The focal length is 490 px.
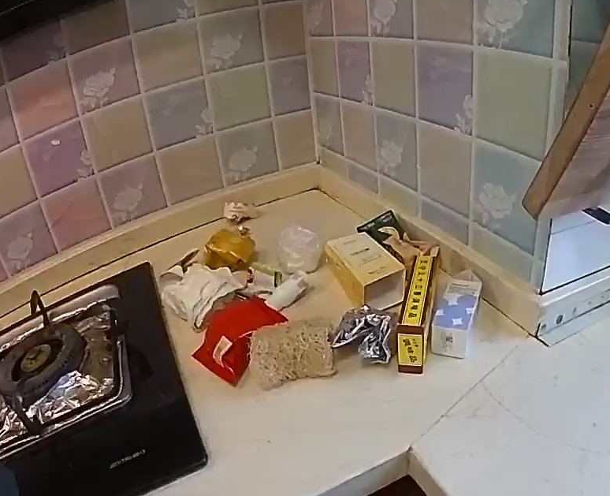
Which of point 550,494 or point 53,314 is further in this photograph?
point 53,314

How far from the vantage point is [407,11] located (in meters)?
0.518

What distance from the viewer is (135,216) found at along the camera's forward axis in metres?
0.795

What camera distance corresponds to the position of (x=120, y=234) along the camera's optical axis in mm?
776

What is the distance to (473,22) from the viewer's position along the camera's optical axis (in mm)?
429

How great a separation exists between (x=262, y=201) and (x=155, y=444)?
20.47 inches

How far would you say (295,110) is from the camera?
828 mm

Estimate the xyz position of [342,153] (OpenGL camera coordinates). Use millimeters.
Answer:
(56, 155, -787)

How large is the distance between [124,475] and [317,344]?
0.213 meters

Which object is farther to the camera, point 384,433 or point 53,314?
point 53,314

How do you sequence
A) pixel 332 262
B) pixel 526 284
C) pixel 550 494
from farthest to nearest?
1. pixel 332 262
2. pixel 526 284
3. pixel 550 494

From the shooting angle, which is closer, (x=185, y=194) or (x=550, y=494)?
(x=550, y=494)

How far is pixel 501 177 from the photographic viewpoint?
0.461 metres

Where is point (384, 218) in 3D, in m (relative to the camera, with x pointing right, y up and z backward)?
(0.103, 0.039, -0.636)

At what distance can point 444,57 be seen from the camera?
48.6 cm

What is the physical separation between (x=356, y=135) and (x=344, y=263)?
25.6 cm

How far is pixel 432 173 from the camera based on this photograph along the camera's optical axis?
57.2 cm

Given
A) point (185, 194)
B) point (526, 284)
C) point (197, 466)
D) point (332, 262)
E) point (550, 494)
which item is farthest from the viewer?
point (185, 194)

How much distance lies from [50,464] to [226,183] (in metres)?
0.544

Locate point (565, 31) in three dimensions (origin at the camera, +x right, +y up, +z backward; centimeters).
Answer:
(19.5, 19.3, -33.4)

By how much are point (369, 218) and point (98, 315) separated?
0.407 m

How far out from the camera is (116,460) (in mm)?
396

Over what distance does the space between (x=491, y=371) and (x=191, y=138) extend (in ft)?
1.941
